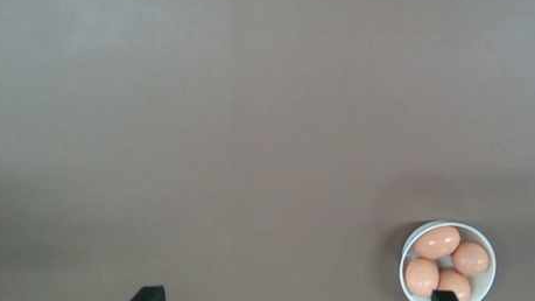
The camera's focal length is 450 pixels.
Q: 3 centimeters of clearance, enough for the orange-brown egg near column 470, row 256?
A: No.
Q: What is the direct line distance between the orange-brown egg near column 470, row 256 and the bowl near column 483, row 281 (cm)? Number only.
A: 4.3
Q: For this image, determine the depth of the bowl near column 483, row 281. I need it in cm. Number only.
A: 56.6
